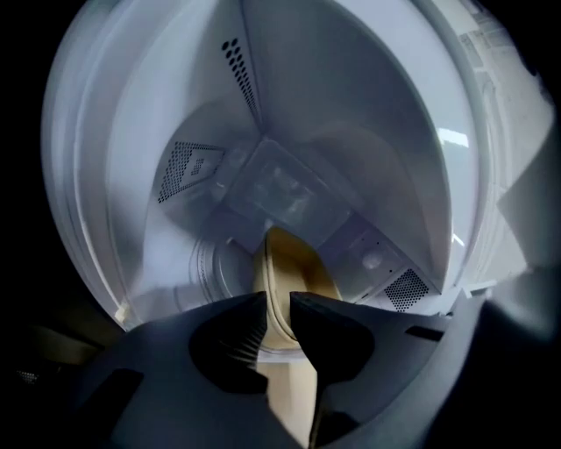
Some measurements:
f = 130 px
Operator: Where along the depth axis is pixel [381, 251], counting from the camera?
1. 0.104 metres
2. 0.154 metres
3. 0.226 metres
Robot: 3
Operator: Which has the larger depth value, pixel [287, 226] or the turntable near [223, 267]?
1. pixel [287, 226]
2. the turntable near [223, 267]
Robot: 1
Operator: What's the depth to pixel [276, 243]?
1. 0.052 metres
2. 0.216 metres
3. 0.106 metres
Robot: 2
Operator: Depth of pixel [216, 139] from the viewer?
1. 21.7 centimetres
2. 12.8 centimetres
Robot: 2
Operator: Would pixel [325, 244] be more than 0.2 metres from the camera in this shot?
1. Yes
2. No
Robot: 1
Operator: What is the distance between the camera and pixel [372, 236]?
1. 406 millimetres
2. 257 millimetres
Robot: 2
